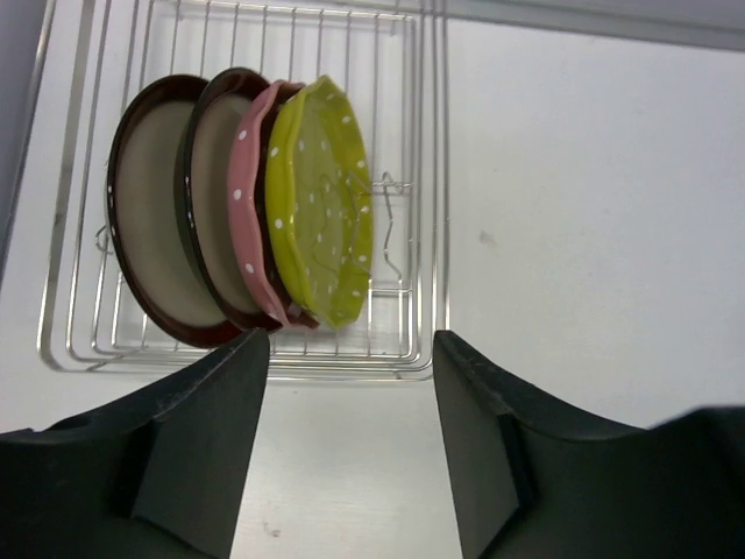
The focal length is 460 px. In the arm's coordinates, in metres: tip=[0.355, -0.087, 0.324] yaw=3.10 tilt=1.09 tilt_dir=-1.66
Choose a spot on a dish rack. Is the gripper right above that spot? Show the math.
Dish rack: pixel (426, 140)
Spot straight below the gripper: (331, 365)
Error right in the image: about 0.098 m
Error up in the image: about 0.243 m
Image right, in the arm's axes = (cos(yaw), sin(yaw)) = (cos(3.10), sin(3.10)) = (-0.999, 0.042)
Image up, in the arm's axes = (-sin(yaw), cos(yaw)) = (-0.042, -0.999)
Move = error right * image right + error up * image up = 0.098 * (-0.999, 0.042) + 0.243 * (-0.042, -0.999) = (-0.108, -0.239) m
Goal = tip + move = (0.355, -0.087) + (-0.108, -0.239) = (0.247, -0.326) m
Distance to move = sqrt((-0.108)^2 + (-0.239)^2) = 0.262 m
Lined up (within 0.02 m)? 0.262 >= 0.02, so no
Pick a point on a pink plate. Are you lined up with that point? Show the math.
Pink plate: pixel (248, 198)
Spot straight below the gripper: (331, 365)
Error right in the image: about -0.057 m
Error up in the image: about 0.094 m
Image right, in the arm's axes = (cos(yaw), sin(yaw)) = (cos(3.10), sin(3.10)) = (-0.999, 0.042)
Image up, in the arm's axes = (-sin(yaw), cos(yaw)) = (-0.042, -0.999)
Move = error right * image right + error up * image up = -0.057 * (-0.999, 0.042) + 0.094 * (-0.042, -0.999) = (0.053, -0.096) m
Goal = tip + move = (0.355, -0.087) + (0.053, -0.096) = (0.408, -0.183) m
Distance to move = sqrt(0.053^2 + (-0.096)^2) = 0.110 m
Lined up (within 0.02 m)? 0.110 >= 0.02, so no
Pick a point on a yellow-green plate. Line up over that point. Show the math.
Yellow-green plate: pixel (320, 198)
Spot straight below the gripper: (331, 365)
Error right in the image: about -0.014 m
Error up in the image: about 0.126 m
Image right, in the arm's axes = (cos(yaw), sin(yaw)) = (cos(3.10), sin(3.10)) = (-0.999, 0.042)
Image up, in the arm's axes = (-sin(yaw), cos(yaw)) = (-0.042, -0.999)
Move = error right * image right + error up * image up = -0.014 * (-0.999, 0.042) + 0.126 * (-0.042, -0.999) = (0.009, -0.126) m
Goal = tip + move = (0.355, -0.087) + (0.009, -0.126) = (0.364, -0.213) m
Distance to move = sqrt(0.009^2 + (-0.126)^2) = 0.126 m
Already lined up (within 0.02 m)? 0.126 >= 0.02, so no
